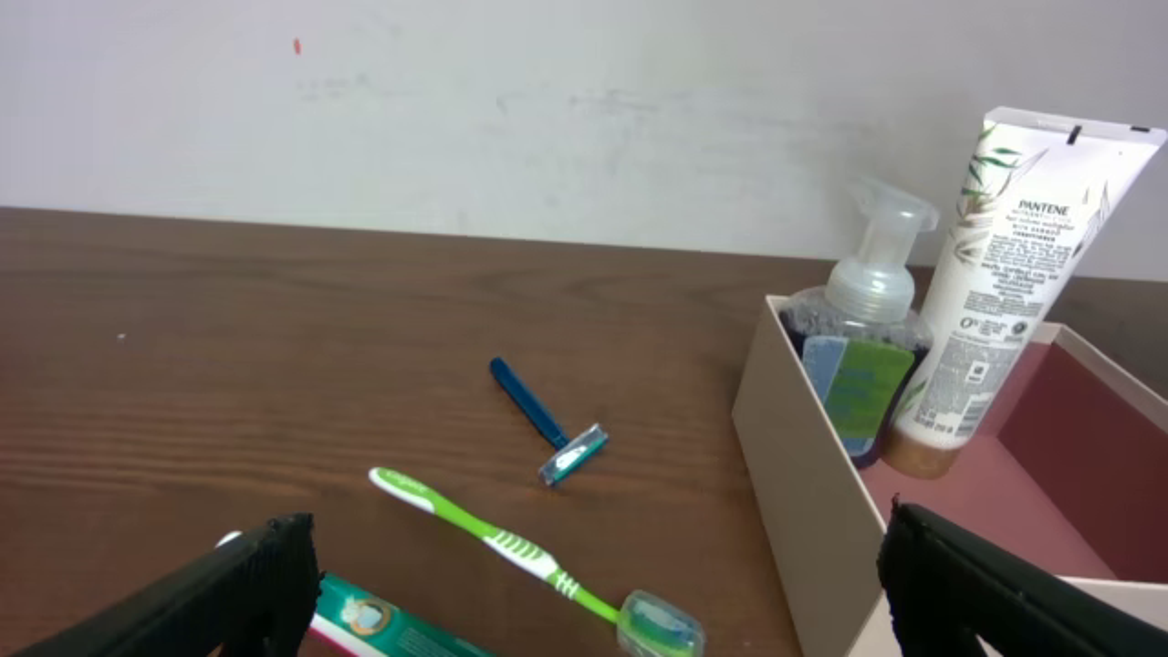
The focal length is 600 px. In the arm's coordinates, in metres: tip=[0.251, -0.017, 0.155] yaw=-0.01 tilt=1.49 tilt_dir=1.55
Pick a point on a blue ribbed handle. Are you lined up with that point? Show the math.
Blue ribbed handle: at (524, 398)
Going straight down, the gripper lands: below the image
Gap right in the image ~ -0.020 m
Gap up in the image ~ 0.237 m
Image right, in the arm's axes = (cos(yaw), sin(yaw)) = (cos(-0.01), sin(-0.01)) = (1.000, -0.010)
Image up, in the arm's axes = (-sin(yaw), cos(yaw)) = (0.010, 1.000)
Move = gap right * image right + gap up * image up = -0.020 * (1.000, -0.010) + 0.237 * (0.010, 1.000) = (-0.018, 0.237) m
Goal = tip + move = (0.251, -0.017) + (-0.018, 0.237) = (0.233, 0.220) m
Length of the move = sqrt((-0.018)**2 + 0.237**2) = 0.238 m
Lined up (within 0.02 m)? 0.238 >= 0.02, so no
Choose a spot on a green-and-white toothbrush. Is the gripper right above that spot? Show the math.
Green-and-white toothbrush: at (659, 630)
Going straight down, the gripper lands: below the image
Gap right in the image ~ 0.048 m
Gap up in the image ~ 0.079 m
Image right, in the arm's axes = (cos(yaw), sin(yaw)) = (cos(-0.01), sin(-0.01)) = (1.000, -0.010)
Image up, in the arm's axes = (-sin(yaw), cos(yaw)) = (0.010, 1.000)
Move = gap right * image right + gap up * image up = 0.048 * (1.000, -0.010) + 0.079 * (0.010, 1.000) = (0.049, 0.079) m
Goal = tip + move = (0.251, -0.017) + (0.049, 0.079) = (0.300, 0.062) m
Length of the move = sqrt(0.049**2 + 0.079**2) = 0.093 m
Lined up (within 0.02 m)? 0.093 >= 0.02, so no
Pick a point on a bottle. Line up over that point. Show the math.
Bottle: at (862, 338)
Going straight down, the gripper lands: below the image
Gap right in the image ~ 0.151 m
Gap up in the image ~ 0.197 m
Image right, in the arm's axes = (cos(yaw), sin(yaw)) = (cos(-0.01), sin(-0.01)) = (1.000, -0.010)
Image up, in the arm's axes = (-sin(yaw), cos(yaw)) = (0.010, 1.000)
Move = gap right * image right + gap up * image up = 0.151 * (1.000, -0.010) + 0.197 * (0.010, 1.000) = (0.153, 0.195) m
Goal = tip + move = (0.251, -0.017) + (0.153, 0.195) = (0.404, 0.178) m
Length of the move = sqrt(0.153**2 + 0.195**2) = 0.248 m
Lined up before moving (within 0.02 m)? 0.248 >= 0.02, so no
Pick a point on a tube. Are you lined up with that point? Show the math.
Tube: at (1055, 165)
Going straight down, the gripper lands: below the image
Gap right in the image ~ 0.219 m
Gap up in the image ~ 0.213 m
Image right, in the arm's axes = (cos(yaw), sin(yaw)) = (cos(-0.01), sin(-0.01)) = (1.000, -0.010)
Image up, in the arm's axes = (-sin(yaw), cos(yaw)) = (0.010, 1.000)
Move = gap right * image right + gap up * image up = 0.219 * (1.000, -0.010) + 0.213 * (0.010, 1.000) = (0.221, 0.211) m
Goal = tip + move = (0.251, -0.017) + (0.221, 0.211) = (0.472, 0.194) m
Length of the move = sqrt(0.221**2 + 0.211**2) = 0.306 m
Lined up (within 0.02 m)? 0.306 >= 0.02, so no
